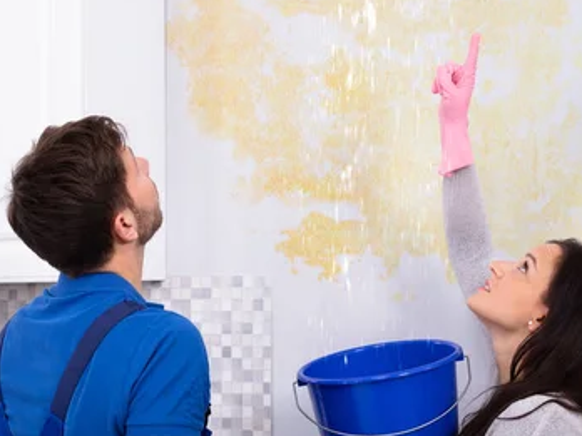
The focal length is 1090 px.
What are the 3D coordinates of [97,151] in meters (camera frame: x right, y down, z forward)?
(-0.27, -0.09, 1.54)

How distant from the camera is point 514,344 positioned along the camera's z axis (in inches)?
75.0

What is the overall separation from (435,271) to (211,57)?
694 mm

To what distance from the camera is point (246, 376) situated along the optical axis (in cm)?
238

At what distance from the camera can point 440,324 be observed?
88.2 inches

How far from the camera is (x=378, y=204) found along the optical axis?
7.53 ft

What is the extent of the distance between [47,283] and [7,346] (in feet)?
2.70

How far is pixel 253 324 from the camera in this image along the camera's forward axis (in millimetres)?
2377

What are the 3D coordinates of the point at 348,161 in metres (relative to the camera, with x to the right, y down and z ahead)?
(0.12, -0.12, 2.32)

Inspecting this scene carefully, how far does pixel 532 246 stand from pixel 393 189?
0.31 m

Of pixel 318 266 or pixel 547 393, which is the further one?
pixel 318 266

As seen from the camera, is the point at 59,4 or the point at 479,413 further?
the point at 59,4

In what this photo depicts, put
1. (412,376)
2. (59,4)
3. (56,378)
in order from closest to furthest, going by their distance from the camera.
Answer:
(56,378)
(412,376)
(59,4)

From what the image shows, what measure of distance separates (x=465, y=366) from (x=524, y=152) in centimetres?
46

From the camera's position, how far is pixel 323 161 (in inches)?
92.2

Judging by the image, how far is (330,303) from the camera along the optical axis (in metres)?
2.33

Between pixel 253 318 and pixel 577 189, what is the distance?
0.74 m

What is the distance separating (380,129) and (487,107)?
232mm

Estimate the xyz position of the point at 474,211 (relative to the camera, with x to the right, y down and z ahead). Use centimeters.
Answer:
(34, -1, 204)

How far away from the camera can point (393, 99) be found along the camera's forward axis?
229cm

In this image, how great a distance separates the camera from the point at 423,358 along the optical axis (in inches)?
81.0

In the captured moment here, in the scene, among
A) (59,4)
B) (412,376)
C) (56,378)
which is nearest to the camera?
(56,378)

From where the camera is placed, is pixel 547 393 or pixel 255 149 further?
pixel 255 149
